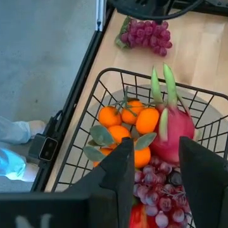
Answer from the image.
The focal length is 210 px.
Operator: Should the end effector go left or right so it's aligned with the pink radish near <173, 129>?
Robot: right
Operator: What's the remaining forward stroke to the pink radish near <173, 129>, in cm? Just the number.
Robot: 19.8
